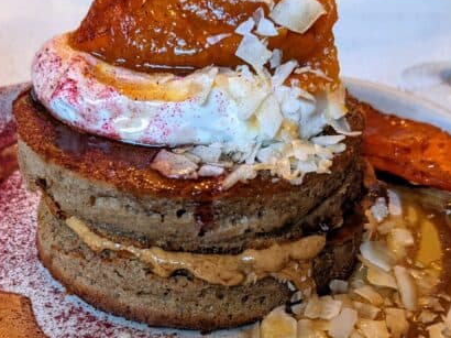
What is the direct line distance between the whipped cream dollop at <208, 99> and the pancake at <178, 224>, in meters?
Just about 0.038 meters.
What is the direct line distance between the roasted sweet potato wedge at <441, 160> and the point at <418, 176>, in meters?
Just about 0.010 meters.
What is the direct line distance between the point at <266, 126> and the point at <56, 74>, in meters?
Just about 0.070 meters.
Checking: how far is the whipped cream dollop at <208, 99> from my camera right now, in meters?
Estimated at 0.308 meters.
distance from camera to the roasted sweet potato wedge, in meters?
Roughly 0.373 meters.
